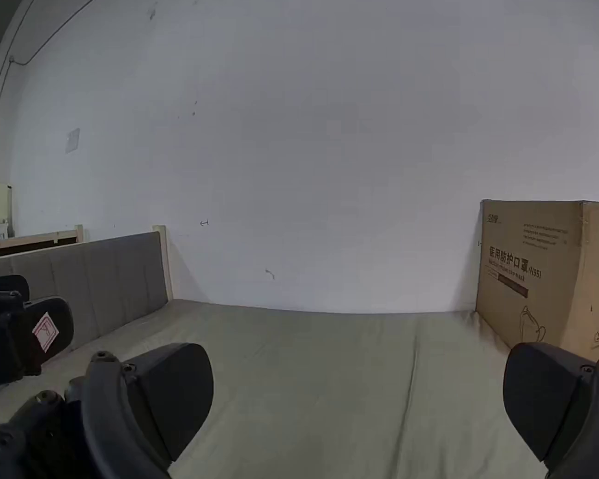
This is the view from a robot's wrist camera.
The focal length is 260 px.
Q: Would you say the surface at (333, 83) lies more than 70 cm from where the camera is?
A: Yes
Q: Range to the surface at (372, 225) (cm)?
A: 104.1 cm
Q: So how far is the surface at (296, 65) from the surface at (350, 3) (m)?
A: 0.446 m
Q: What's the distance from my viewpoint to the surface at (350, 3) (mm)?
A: 920 mm
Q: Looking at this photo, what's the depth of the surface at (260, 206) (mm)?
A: 1145 mm
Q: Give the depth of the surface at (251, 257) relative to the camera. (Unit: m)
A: 1.186 m
